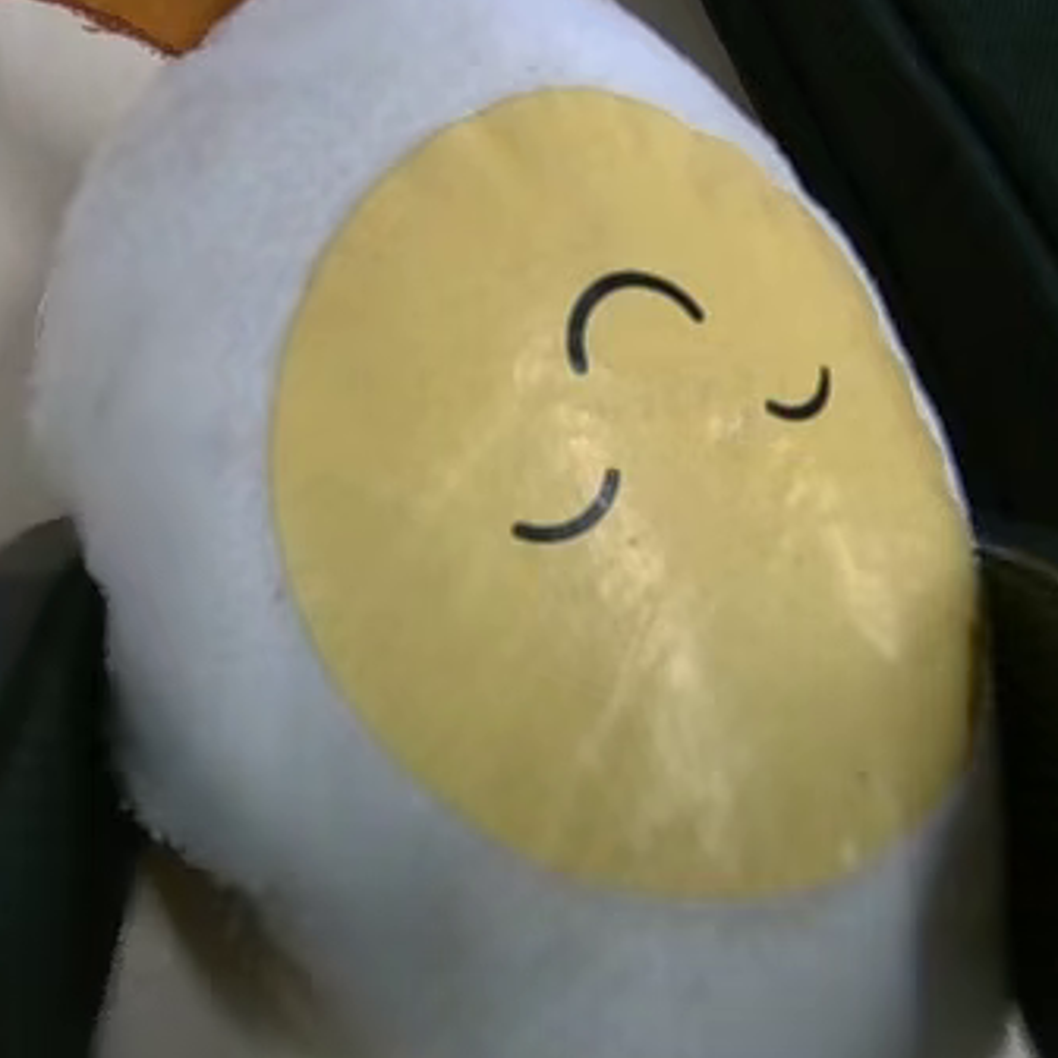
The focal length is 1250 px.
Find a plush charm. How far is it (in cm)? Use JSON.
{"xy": [486, 432], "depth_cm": 7.0}
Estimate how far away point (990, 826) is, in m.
0.076
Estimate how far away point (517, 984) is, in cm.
6.5
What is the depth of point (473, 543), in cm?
6.8
